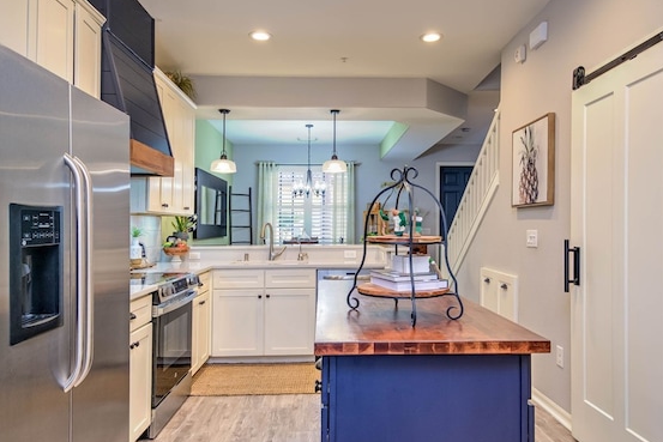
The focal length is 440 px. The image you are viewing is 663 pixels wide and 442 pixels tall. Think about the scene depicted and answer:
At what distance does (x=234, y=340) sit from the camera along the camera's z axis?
393 cm

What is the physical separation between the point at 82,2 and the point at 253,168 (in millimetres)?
5916

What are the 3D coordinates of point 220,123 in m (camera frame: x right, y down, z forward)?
(-1.60, -1.40, 6.39)

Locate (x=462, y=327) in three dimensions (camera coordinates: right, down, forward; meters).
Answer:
(0.45, 0.37, 1.50)

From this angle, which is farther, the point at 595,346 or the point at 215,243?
the point at 215,243

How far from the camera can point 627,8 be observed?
2095 millimetres

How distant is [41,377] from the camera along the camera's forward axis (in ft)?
4.15

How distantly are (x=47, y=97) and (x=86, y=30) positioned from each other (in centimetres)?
125

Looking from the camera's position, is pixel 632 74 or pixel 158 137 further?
pixel 158 137

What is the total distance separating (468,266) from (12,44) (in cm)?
388

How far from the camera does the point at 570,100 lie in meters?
2.58

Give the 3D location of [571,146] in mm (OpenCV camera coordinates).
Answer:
(1397, -433, 2524)

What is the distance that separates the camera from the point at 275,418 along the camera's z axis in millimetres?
2844

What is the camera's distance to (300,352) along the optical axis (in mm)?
3922

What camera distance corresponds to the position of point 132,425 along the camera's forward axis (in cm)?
229

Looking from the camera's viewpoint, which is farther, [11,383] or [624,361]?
[624,361]

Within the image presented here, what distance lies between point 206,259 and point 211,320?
782 millimetres

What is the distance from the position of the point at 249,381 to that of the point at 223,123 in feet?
11.5

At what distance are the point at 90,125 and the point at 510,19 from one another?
281 centimetres

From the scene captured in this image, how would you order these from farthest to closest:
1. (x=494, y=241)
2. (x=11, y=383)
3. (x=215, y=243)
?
(x=215, y=243)
(x=494, y=241)
(x=11, y=383)

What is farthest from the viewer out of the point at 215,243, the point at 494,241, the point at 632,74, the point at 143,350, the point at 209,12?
the point at 215,243

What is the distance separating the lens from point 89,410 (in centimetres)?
156

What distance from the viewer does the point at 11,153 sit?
114 centimetres
